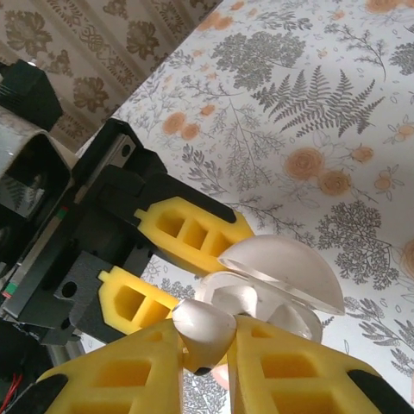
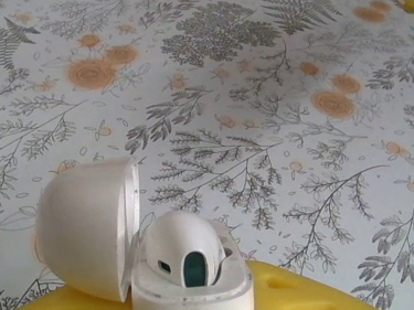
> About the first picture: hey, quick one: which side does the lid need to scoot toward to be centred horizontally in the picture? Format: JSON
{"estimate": "left"}
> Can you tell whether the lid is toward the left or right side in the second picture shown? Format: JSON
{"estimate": "left"}
